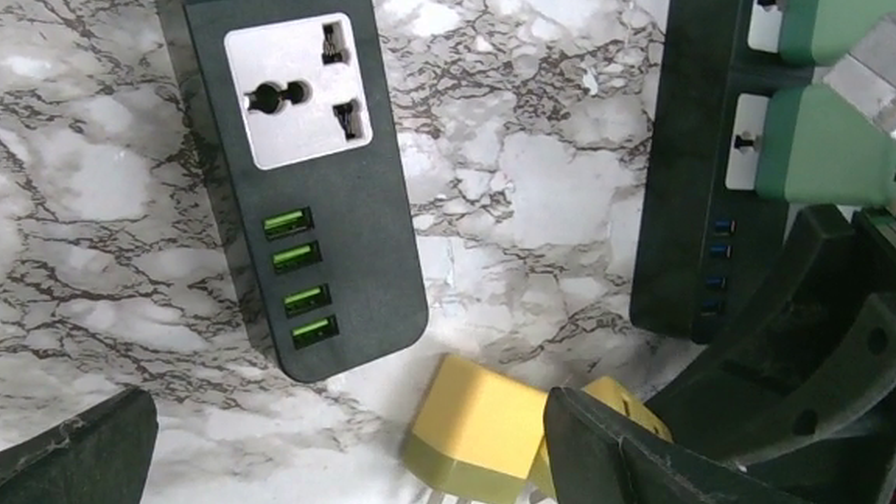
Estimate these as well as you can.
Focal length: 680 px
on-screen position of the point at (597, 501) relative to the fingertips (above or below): below
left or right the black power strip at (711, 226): right
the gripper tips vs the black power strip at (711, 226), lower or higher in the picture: lower
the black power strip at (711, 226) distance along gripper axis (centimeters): 10.7
